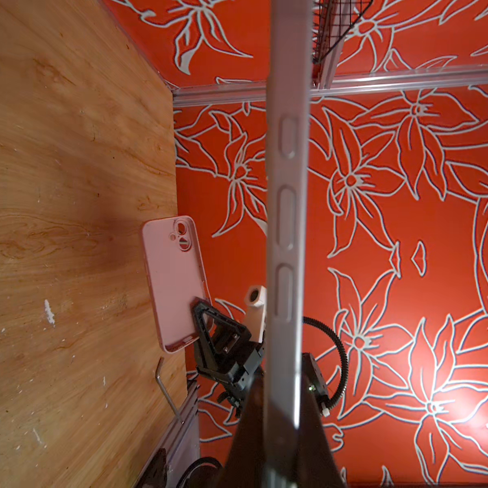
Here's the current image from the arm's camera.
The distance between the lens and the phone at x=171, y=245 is 324 mm.
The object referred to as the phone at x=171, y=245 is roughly 150 mm long.
